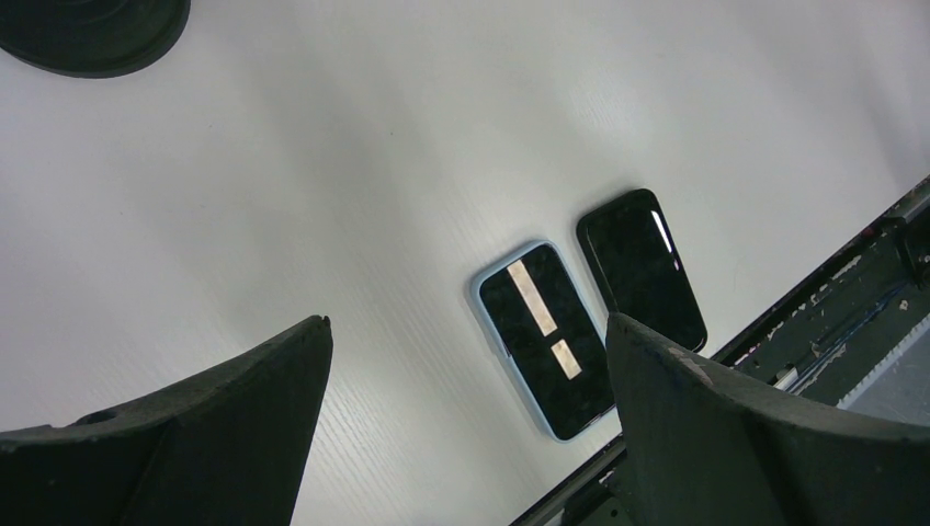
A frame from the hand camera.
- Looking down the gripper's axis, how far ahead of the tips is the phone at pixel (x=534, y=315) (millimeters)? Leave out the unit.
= 114
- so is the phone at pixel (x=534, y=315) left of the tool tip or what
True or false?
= false
